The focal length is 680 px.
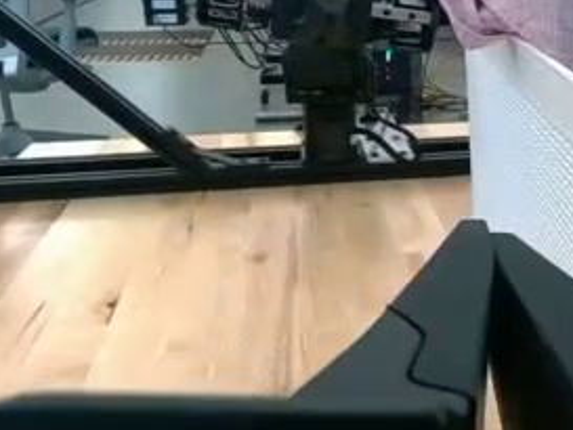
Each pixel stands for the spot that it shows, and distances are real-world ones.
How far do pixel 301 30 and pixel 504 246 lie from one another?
0.42 metres

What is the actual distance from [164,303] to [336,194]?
8.73 inches

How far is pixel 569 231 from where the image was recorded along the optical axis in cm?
24.0

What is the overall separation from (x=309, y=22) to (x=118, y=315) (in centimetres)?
24.8

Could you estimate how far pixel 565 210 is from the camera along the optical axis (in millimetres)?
243

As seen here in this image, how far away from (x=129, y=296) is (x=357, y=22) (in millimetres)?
264

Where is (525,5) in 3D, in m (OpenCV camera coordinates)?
(0.095, -0.083, 0.254)

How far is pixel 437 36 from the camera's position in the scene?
0.56 metres

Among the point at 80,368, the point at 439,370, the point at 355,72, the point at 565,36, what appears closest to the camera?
the point at 439,370

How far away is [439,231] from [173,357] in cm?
25.2

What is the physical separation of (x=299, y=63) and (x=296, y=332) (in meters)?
0.29

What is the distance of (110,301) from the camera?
1.752ft

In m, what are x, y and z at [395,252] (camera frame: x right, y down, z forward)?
(0.092, 0.031, 0.563)

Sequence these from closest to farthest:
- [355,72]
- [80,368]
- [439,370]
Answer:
[439,370] → [80,368] → [355,72]

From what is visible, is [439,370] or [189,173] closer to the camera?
[439,370]

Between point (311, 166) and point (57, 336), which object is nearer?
point (57, 336)

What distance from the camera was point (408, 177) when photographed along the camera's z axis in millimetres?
704

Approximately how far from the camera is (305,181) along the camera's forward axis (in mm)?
708

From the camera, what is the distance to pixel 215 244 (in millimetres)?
600

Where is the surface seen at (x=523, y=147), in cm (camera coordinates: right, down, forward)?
(10.8, -3.0, 29.7)

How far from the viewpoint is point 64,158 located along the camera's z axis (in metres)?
0.76

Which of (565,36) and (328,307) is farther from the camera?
(328,307)

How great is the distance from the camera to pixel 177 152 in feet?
2.33
